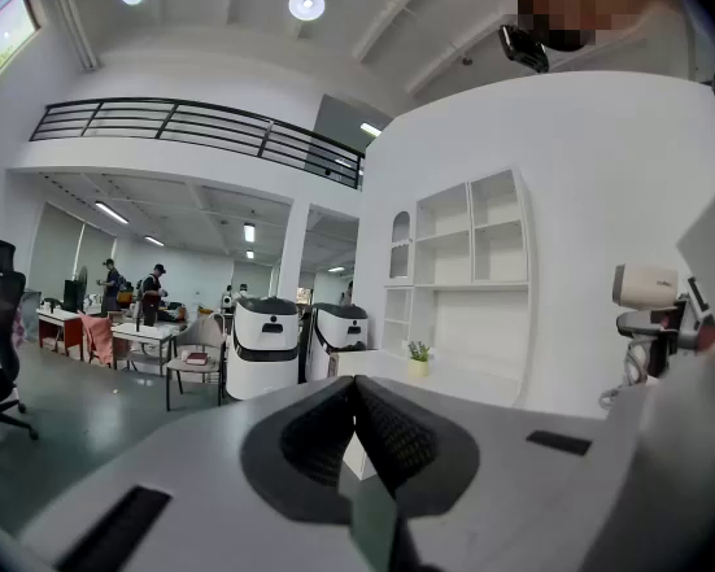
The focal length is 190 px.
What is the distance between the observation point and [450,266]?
4.429ft

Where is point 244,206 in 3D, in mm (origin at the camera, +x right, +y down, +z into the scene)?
(-1977, -1394, 3000)

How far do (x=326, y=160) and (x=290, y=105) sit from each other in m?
1.339

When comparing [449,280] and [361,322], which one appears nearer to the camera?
[449,280]

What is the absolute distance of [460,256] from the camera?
4.240 ft

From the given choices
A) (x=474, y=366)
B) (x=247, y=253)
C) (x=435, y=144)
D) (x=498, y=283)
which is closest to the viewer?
(x=498, y=283)

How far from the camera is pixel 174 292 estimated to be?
463.9 centimetres

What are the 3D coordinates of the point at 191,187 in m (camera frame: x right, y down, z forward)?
(-2.249, -1.342, 1.990)

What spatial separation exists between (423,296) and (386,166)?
1872 millimetres

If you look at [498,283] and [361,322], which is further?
[361,322]

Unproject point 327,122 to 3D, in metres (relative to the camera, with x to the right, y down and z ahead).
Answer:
(-0.631, -3.620, 3.542)

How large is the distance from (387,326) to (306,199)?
6.273ft

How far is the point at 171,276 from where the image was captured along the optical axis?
4.585 m

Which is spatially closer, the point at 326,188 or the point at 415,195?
the point at 415,195

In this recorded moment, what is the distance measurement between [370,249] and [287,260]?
3.375ft

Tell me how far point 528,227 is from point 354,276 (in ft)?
6.879

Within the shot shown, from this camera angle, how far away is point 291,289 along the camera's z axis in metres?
2.287

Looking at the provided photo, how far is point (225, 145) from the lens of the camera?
6.600ft

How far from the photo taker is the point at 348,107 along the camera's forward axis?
10.285 ft

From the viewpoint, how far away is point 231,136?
2.028 metres

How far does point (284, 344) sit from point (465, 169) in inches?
80.36

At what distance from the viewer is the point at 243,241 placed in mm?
4673

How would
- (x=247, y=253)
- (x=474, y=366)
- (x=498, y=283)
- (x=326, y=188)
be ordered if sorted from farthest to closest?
1. (x=247, y=253)
2. (x=326, y=188)
3. (x=474, y=366)
4. (x=498, y=283)
